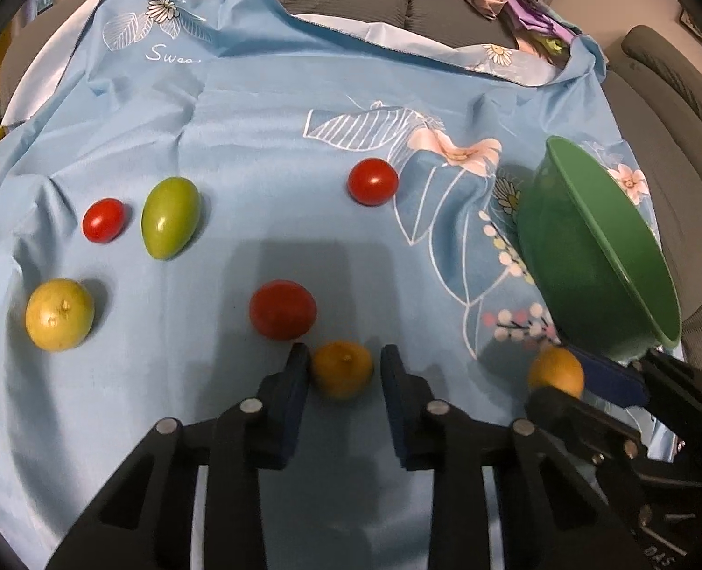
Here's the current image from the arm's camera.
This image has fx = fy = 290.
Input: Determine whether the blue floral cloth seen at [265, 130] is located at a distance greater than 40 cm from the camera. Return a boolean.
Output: False
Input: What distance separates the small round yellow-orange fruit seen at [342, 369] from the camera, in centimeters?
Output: 10.7 cm, roughly.
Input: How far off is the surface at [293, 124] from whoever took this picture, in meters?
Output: I'd estimate 0.165 m.
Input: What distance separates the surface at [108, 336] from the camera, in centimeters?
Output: It's 10.3 cm away.
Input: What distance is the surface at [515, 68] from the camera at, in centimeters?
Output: Somewhere near 35.7 cm.
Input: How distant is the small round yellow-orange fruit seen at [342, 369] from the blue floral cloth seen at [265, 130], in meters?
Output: I get 0.151 m.
